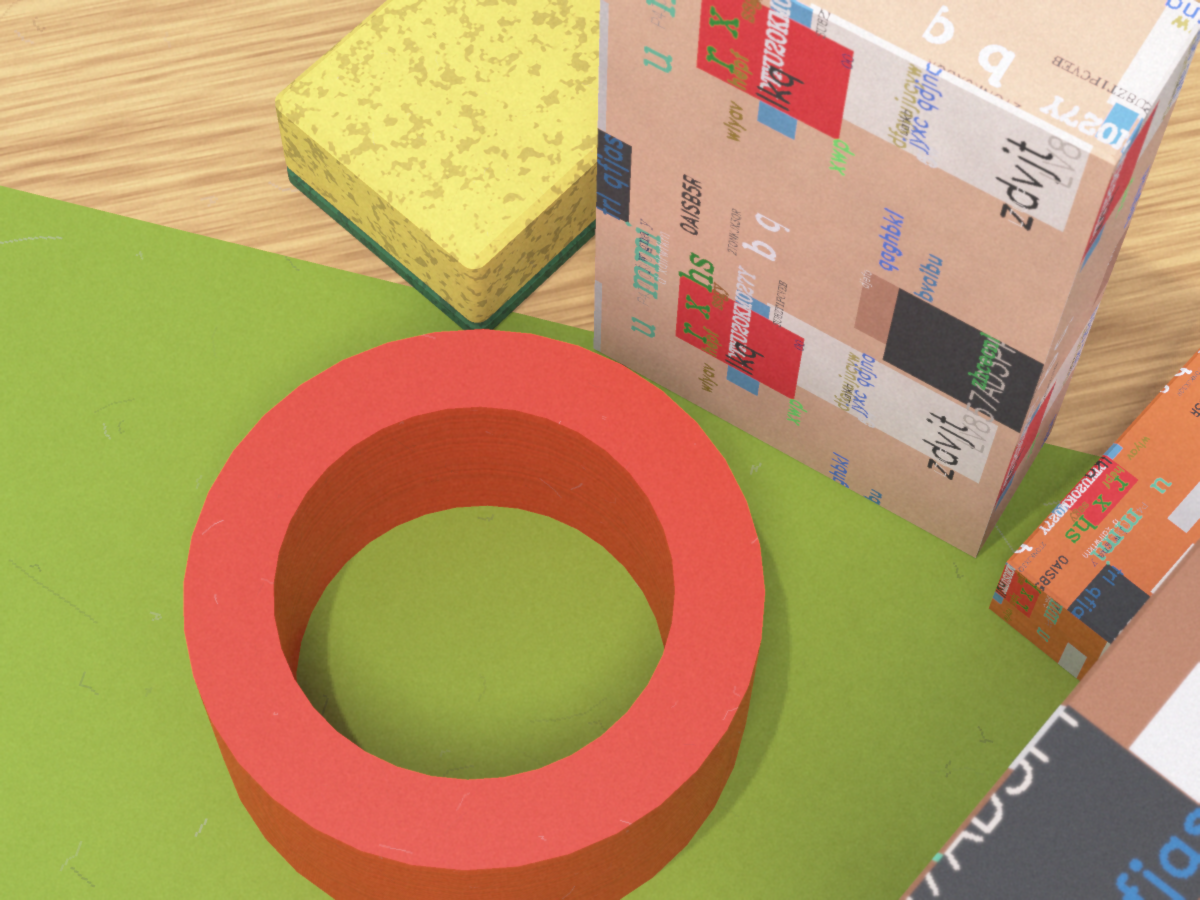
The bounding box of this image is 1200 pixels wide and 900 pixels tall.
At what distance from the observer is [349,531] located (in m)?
0.554

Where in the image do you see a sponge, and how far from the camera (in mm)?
(456, 144), 569 mm

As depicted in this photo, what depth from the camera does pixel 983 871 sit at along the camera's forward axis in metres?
0.354

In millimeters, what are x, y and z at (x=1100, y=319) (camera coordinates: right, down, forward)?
(110, -29, 592)

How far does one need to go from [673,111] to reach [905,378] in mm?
74

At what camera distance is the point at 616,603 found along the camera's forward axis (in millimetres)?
562

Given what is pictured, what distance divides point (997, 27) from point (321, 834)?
189 millimetres

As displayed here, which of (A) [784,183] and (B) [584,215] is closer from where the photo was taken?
(A) [784,183]

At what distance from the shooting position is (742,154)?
19.00 inches

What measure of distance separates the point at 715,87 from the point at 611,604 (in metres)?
0.134

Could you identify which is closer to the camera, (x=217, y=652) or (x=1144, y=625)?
(x=1144, y=625)

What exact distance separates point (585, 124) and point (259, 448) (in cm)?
10.5

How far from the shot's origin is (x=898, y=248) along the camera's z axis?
0.479m

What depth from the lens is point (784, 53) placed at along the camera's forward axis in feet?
1.470

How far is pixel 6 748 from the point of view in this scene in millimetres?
547

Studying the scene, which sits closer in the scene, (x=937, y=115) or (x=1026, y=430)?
(x=937, y=115)

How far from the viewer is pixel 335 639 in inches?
21.96

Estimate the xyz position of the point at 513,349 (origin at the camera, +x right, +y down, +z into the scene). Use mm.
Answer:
(-17, -20, 533)
